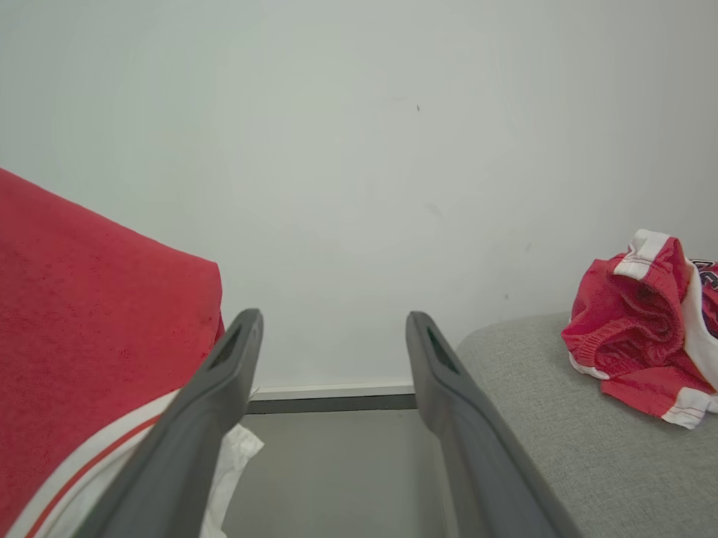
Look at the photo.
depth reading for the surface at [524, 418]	0.32 metres
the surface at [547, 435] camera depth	0.29 metres
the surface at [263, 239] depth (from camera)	0.67 metres
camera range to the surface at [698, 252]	0.65 metres
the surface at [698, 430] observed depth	0.25 metres
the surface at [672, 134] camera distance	0.58 metres
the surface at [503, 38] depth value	0.55 metres
